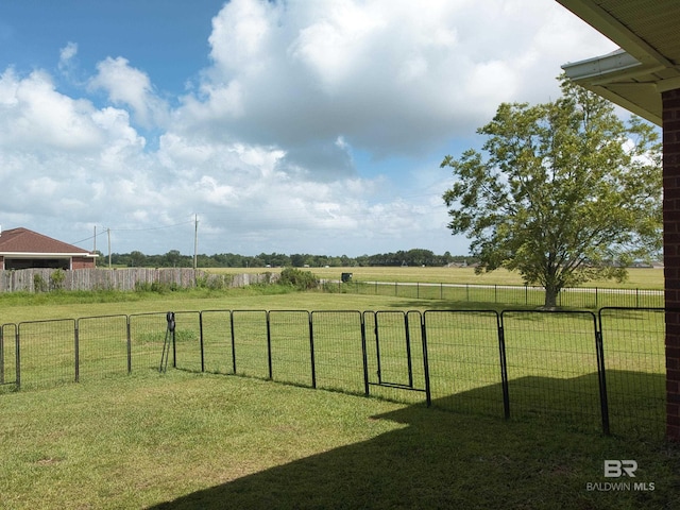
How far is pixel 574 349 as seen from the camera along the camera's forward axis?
12.7m

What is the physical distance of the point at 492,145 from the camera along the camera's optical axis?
1129 inches

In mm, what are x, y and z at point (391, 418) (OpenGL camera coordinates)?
(636, -2012, -6633)

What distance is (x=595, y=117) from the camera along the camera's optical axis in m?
27.8

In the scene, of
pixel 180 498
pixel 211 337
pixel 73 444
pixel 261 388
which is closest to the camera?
pixel 180 498

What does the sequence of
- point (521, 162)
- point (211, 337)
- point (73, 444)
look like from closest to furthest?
point (73, 444) → point (211, 337) → point (521, 162)

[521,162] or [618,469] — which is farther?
[521,162]

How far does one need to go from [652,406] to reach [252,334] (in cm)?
1152

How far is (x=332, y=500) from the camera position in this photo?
4.19 m

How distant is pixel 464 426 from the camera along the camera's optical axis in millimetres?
6145

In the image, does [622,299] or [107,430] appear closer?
[107,430]

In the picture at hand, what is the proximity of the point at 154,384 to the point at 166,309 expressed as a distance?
17.8 m

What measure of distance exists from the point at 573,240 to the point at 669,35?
24.1 metres

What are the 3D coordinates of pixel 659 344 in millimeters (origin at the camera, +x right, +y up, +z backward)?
(7667, -2156, -12914)

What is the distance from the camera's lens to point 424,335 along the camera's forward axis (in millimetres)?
7297

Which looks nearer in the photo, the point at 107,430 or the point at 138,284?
the point at 107,430

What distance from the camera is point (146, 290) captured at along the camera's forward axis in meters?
35.6

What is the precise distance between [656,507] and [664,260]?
92.6 inches

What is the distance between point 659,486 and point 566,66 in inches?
154

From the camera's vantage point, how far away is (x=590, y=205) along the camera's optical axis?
2505 cm

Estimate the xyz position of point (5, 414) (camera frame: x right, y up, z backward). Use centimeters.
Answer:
(-456, -218, -733)

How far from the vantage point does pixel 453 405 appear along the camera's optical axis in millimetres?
7273

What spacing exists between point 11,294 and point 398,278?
153 feet
